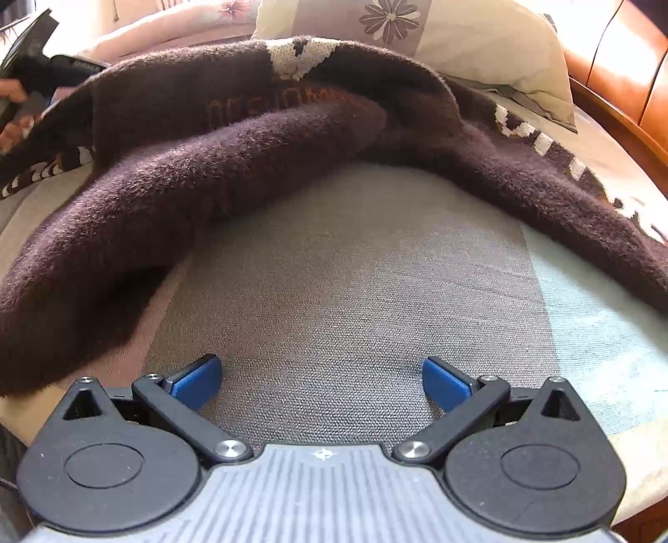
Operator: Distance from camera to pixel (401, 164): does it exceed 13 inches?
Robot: no
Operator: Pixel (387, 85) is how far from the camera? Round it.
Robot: 10 inches
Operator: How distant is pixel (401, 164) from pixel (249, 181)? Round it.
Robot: 6 inches
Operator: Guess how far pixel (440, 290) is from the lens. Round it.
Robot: 7 inches
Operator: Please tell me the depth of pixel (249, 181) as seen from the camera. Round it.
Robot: 7 inches
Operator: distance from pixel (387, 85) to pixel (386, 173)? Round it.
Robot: 4 inches
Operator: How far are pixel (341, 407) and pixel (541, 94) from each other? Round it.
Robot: 25 inches
